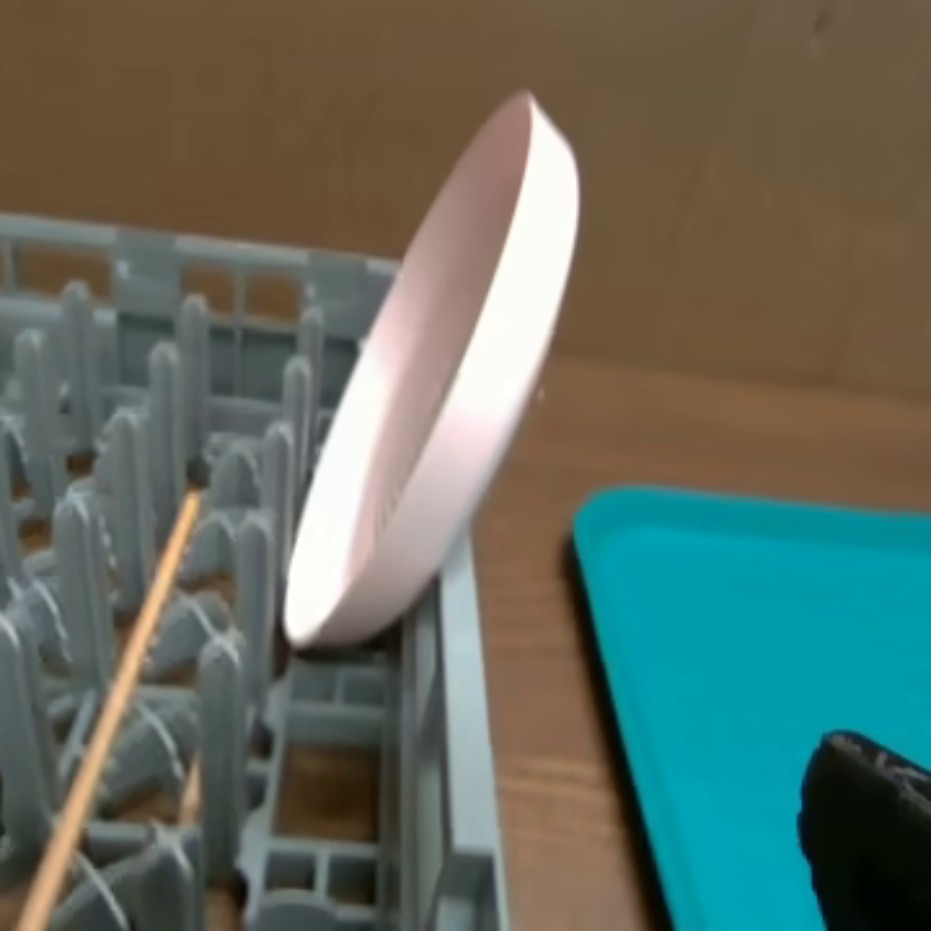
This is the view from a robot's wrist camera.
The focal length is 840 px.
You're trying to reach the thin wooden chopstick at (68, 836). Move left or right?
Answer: That's left.
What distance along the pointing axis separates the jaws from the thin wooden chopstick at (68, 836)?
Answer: It's 3.3 in.
